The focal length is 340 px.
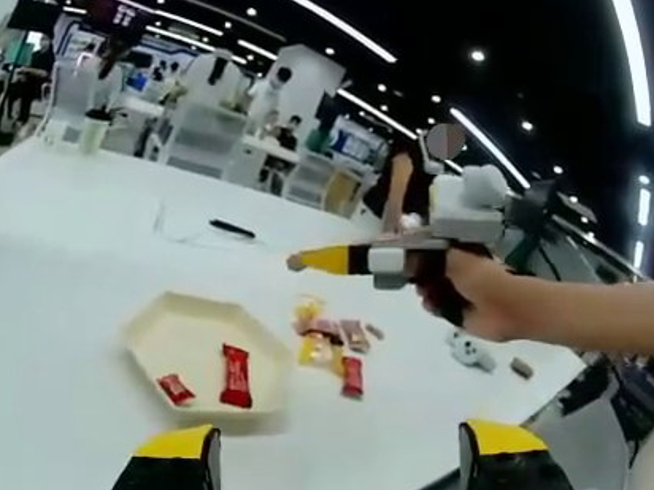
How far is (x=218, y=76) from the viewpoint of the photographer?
218.3 cm

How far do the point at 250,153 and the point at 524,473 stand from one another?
122.88 inches

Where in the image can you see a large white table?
(27,360)

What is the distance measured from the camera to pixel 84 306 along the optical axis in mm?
344

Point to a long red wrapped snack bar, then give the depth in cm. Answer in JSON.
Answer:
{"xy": [235, 375], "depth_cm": 35.7}

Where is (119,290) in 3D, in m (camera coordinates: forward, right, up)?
(0.409, -0.294, -0.060)

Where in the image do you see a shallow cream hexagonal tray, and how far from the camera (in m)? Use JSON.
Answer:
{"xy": [205, 348], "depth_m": 0.393}

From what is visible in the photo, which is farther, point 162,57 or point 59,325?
point 162,57

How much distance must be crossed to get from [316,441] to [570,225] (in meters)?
5.748

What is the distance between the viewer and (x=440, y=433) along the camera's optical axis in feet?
1.428

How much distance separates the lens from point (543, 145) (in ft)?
13.727

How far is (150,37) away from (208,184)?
5522 mm

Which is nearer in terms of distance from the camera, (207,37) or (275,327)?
(275,327)

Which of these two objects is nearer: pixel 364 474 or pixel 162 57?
pixel 364 474

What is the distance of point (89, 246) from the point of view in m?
0.460

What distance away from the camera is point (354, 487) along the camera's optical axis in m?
0.292

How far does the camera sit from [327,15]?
3.463 metres

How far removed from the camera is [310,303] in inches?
24.52

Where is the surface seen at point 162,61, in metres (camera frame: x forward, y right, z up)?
(4.688, -2.820, 3.233)

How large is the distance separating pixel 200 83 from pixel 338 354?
2.313 m
